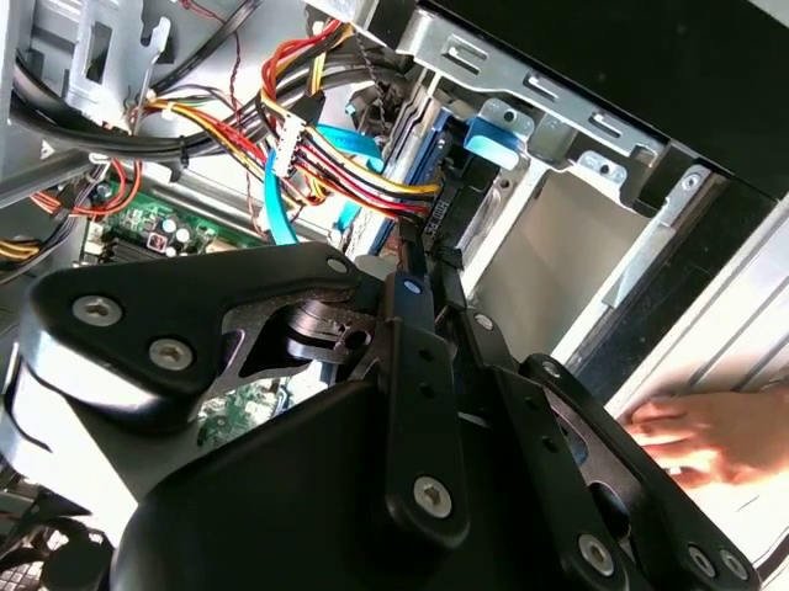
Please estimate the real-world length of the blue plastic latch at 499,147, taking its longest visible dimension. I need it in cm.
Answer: 1.7 cm
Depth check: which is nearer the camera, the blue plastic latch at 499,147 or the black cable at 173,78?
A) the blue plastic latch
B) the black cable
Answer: A
